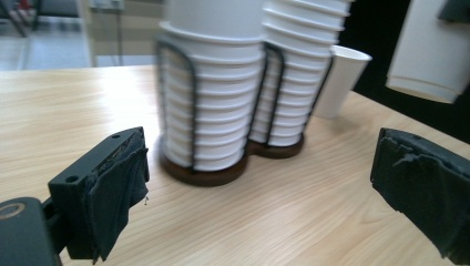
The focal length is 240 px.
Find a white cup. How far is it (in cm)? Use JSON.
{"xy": [351, 60], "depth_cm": 35.5}
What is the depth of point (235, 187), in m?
0.246
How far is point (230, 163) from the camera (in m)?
0.248
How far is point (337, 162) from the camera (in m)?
0.312
